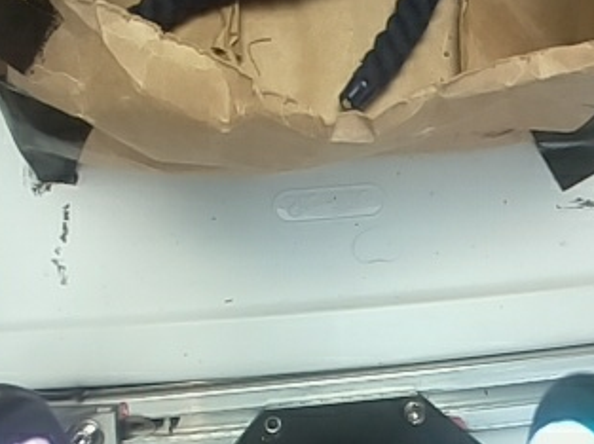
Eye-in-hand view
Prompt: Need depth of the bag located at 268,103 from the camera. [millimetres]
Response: 147mm

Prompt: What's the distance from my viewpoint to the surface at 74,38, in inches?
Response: 6.2in

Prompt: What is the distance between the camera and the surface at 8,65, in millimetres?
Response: 171mm

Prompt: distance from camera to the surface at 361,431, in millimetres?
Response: 263mm

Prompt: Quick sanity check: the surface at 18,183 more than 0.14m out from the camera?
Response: Yes

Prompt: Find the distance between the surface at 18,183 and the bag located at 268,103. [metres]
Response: 0.179m

